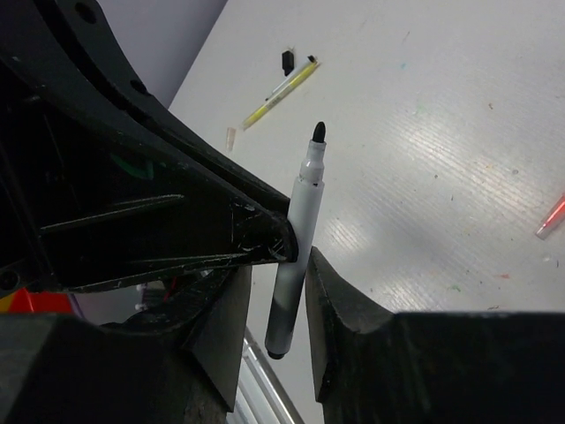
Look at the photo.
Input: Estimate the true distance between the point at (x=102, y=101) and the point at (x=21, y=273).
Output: 63 millimeters
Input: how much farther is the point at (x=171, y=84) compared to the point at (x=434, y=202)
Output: 363 millimeters
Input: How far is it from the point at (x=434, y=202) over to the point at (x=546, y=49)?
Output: 154 millimeters
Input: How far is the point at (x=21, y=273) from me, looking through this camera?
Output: 113 millimeters
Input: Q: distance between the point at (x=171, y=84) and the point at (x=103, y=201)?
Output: 642 millimeters
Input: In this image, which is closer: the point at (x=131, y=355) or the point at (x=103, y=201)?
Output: The point at (x=131, y=355)
